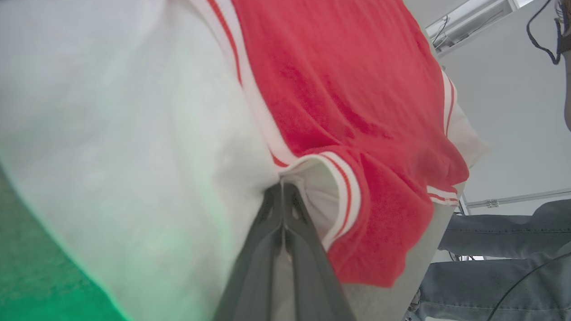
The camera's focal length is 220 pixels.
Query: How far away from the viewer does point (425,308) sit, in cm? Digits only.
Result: 59.6
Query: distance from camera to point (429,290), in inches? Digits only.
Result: 23.2
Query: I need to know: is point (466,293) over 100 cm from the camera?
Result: no
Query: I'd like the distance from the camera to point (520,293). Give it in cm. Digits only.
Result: 46.9
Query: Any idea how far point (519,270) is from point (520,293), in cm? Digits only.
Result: 5.1
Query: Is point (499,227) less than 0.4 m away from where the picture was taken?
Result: no
